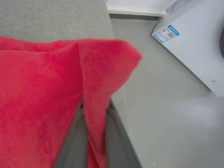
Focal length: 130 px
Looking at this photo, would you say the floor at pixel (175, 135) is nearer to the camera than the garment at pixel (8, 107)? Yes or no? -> no
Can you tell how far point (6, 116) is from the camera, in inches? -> About 5.0 inches.
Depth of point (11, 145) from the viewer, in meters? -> Somewhere near 0.124 meters.
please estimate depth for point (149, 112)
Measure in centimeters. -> I'd say 67.6 centimeters.
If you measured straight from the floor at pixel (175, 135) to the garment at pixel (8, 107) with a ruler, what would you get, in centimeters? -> Just about 79.1 centimeters.
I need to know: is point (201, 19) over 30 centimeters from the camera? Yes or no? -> yes
